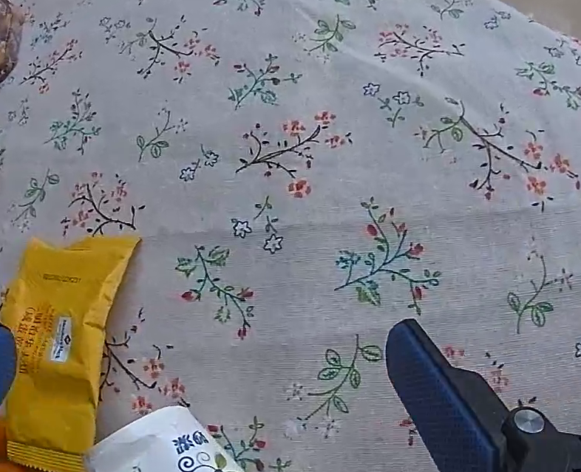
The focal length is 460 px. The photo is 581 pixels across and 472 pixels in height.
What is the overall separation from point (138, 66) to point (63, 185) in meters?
0.09

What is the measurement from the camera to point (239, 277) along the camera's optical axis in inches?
8.41

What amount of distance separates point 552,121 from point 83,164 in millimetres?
271

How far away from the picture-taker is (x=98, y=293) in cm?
20.4

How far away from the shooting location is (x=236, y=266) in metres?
0.21

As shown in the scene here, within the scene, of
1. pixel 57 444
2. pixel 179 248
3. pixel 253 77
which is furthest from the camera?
pixel 253 77

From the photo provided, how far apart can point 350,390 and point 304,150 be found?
0.390 feet

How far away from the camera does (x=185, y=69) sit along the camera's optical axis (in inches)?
10.44

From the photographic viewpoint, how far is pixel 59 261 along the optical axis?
8.82 inches

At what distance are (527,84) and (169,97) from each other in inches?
8.25

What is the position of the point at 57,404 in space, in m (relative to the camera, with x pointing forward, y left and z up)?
(0.186, 0.107, -0.083)

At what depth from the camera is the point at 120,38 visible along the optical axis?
0.29m

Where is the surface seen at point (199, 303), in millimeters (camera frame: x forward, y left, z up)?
(214, 43, -32)

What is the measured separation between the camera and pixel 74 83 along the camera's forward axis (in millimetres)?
286

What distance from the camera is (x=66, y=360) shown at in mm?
190

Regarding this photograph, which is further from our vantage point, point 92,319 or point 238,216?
point 238,216

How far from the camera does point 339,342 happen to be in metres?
0.19

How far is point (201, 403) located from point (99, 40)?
264 millimetres

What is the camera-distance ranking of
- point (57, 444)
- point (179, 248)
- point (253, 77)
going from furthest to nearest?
point (253, 77) > point (179, 248) > point (57, 444)

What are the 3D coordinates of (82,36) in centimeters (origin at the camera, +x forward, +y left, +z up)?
(30.2, 15.7, 15.5)

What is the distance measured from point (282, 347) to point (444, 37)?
0.673 ft

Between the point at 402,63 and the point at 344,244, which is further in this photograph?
the point at 402,63

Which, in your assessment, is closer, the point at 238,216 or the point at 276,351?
the point at 276,351
